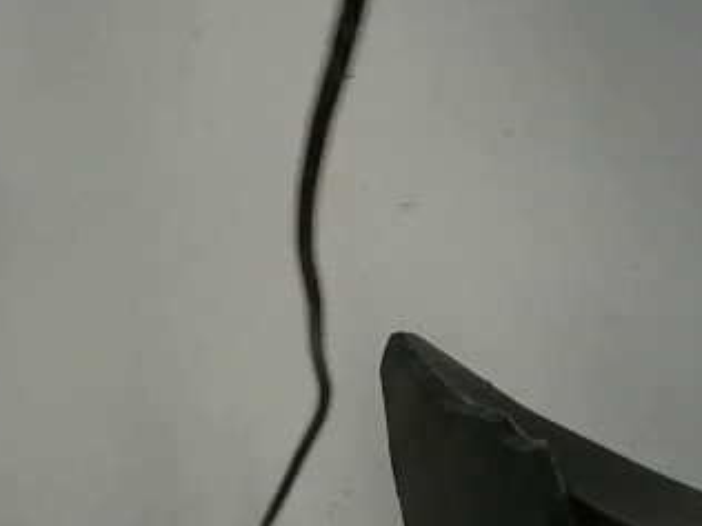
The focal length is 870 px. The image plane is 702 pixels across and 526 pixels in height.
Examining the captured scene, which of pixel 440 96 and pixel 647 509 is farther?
pixel 440 96

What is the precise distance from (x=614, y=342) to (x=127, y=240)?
0.185 metres

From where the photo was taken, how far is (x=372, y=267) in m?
0.311

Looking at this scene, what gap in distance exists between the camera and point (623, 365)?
273mm

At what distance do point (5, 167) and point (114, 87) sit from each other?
0.063 meters

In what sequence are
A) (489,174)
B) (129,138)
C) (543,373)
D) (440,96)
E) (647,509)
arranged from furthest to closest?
(129,138)
(440,96)
(489,174)
(543,373)
(647,509)

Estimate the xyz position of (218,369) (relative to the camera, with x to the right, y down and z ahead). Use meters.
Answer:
(-0.047, 0.038, 0.307)

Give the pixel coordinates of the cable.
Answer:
(309, 183)

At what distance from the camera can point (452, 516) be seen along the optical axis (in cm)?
11.6

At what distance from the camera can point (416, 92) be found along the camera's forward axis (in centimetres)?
34.3

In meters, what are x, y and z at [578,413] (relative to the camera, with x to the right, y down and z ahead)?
(0.066, 0.045, 0.270)

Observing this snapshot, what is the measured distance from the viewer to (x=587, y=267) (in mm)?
291

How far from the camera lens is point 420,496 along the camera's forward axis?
13.1cm

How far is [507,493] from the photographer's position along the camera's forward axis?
97mm

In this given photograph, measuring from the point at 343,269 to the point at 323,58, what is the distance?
0.101 meters

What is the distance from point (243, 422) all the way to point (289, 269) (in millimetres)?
59

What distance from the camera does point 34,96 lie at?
1.321ft

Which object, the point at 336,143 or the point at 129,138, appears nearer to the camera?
the point at 336,143
